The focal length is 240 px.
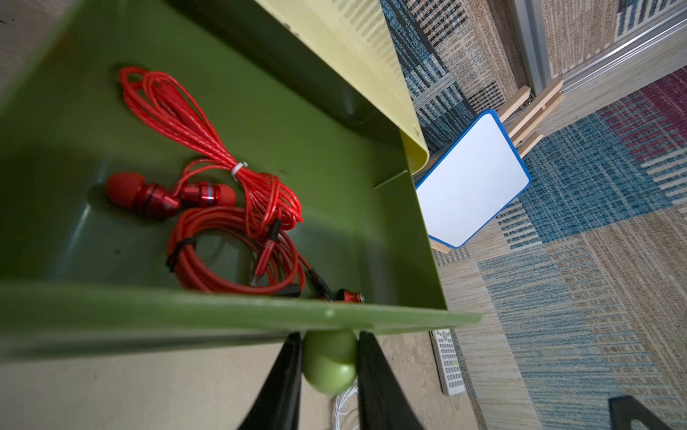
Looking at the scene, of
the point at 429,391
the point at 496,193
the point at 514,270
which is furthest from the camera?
the point at 514,270

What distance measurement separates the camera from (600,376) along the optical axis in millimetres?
452

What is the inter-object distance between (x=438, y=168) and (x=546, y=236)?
1.216 ft

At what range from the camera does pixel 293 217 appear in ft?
0.44

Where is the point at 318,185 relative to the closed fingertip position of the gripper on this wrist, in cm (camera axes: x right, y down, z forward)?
(-0.9, -6.6, 6.7)

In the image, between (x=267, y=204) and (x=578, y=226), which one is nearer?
(x=267, y=204)

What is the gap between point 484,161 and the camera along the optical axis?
16.27 inches

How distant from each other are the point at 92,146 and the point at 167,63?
53 millimetres

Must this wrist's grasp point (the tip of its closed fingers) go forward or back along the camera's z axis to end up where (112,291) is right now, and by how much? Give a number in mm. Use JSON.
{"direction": "back", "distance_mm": 50}

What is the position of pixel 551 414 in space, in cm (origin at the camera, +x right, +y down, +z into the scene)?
(44.9, 39.2, 48.9)

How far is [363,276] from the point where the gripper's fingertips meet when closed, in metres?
0.07

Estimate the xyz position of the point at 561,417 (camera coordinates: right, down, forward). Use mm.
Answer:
(459, 389, 478)

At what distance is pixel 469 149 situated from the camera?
14.92 inches

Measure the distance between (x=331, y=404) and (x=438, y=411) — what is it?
266mm

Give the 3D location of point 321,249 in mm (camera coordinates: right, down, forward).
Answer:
(-7, 23, 148)

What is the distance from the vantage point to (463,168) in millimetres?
403

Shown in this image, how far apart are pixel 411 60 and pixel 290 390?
1.691 ft

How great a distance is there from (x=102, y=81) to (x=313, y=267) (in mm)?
123

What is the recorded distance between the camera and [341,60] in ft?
0.35

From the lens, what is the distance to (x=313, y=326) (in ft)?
0.25

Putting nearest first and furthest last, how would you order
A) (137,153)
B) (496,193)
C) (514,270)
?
(137,153), (496,193), (514,270)

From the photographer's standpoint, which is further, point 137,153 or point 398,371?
point 398,371

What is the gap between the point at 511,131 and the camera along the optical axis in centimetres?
39.8

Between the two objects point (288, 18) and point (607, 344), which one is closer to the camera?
point (288, 18)

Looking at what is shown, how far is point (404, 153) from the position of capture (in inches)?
7.51

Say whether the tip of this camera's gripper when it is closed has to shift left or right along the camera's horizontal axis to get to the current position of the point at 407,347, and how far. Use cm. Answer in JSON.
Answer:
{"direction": "right", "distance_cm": 13.9}

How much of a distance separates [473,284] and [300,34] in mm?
701
